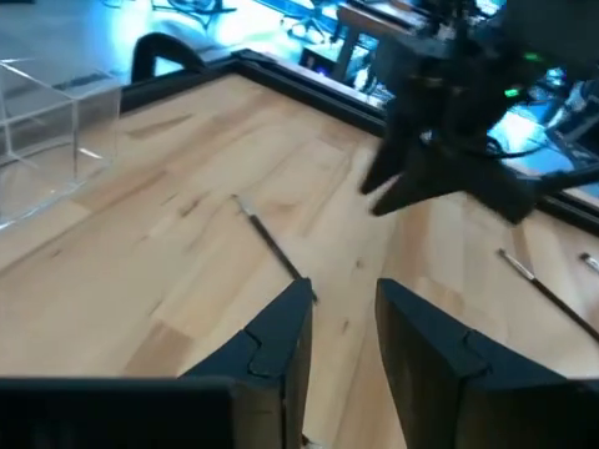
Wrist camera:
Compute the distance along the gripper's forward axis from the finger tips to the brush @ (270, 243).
0.228 metres
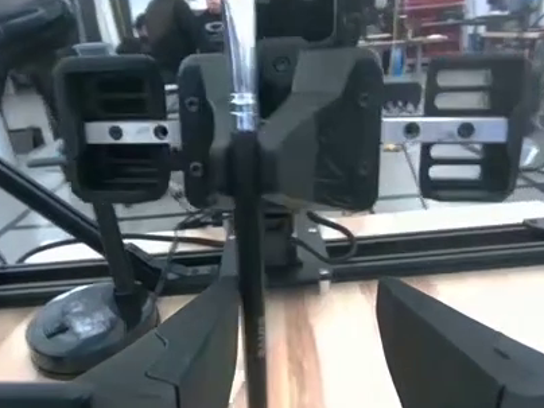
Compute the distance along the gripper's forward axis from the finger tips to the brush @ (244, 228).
0.011 metres
